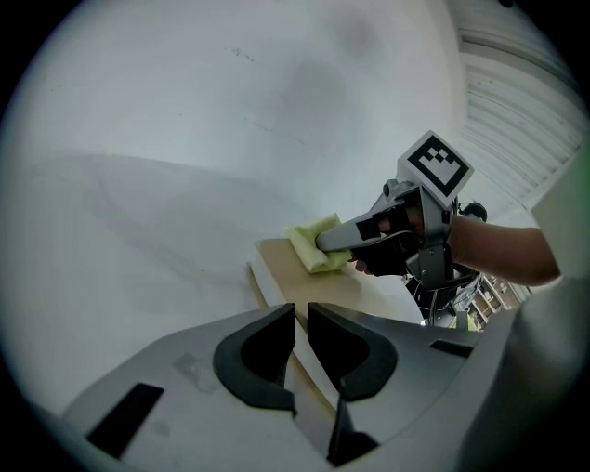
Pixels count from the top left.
**Question:** what depth is pixel <329, 161> at
Round it.
**Answer:** 49 centimeters

**Question:** distance from pixel <213, 306> to pixel <233, 187>? Round it.
**Answer:** 29 centimeters

**Question:** How far back from the lens is pixel <180, 317>? Round it.
**Answer:** 9 centimeters

**Question:** Which is the far one, pixel <332, 313> or pixel <233, 187>?
**Answer:** pixel <233, 187>

**Question:** In this picture, how far from the camera is pixel <405, 208>? Round it.
**Answer:** 12 centimeters

**Question:** What is the depth value of pixel <213, 306>? Round it.
**Answer:** 12 centimeters

**Question:** Pixel <355, 207> is how far from the camera? Round it.
**Answer:** 77 centimeters

